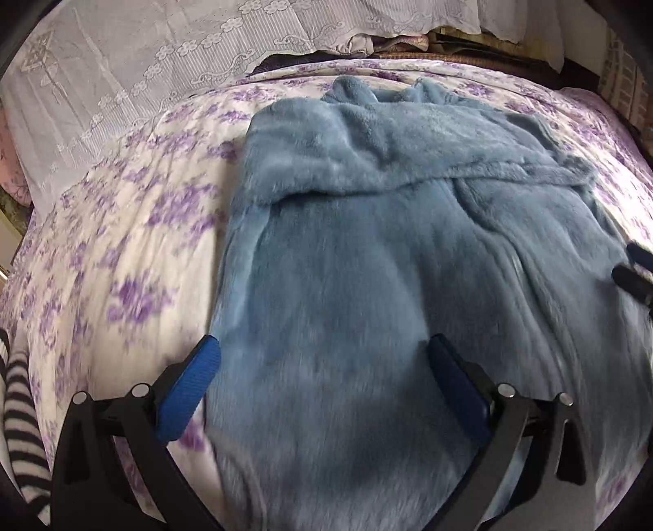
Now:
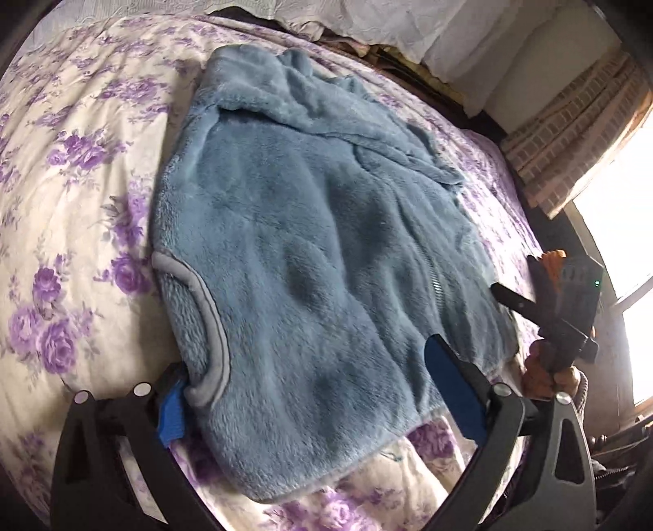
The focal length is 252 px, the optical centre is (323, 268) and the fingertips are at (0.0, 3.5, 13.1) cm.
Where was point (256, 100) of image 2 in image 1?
[297, 181]
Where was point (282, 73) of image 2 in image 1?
[332, 118]
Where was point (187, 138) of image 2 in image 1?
[230, 267]
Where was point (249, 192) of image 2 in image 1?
[309, 324]
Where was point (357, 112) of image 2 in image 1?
[441, 130]
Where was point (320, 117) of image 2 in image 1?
[393, 163]
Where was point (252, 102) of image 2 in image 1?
[294, 186]
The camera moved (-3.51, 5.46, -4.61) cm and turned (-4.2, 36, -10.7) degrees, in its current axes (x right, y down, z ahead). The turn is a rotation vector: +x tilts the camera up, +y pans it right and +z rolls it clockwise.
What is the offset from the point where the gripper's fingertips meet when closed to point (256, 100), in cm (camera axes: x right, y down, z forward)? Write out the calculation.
Match in image 1: (297, 181)
Lens distortion: too large to triangulate
Depth: about 15.8 cm
Right of the camera: about -5.2 cm
Down from the camera: about -13.0 cm
Offset = (right, down, depth) - fingertips = (-5.2, -13.0, 15.8) - (0.0, 3.5, 13.1) = (-5.2, -16.5, 2.7) cm
Would closing now pinch that exact spot? no
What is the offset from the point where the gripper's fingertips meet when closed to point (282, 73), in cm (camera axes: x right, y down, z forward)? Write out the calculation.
Match in image 1: (332, 118)
Lens distortion: too large to triangulate
Depth: about 20.6 cm
Right of the camera: about -4.4 cm
Down from the camera: about -20.7 cm
Offset = (right, down, depth) - fingertips = (-4.4, -20.7, 20.6) - (0.0, 3.5, 13.1) = (-4.4, -24.2, 7.5) cm
Would closing now pinch that exact spot? no
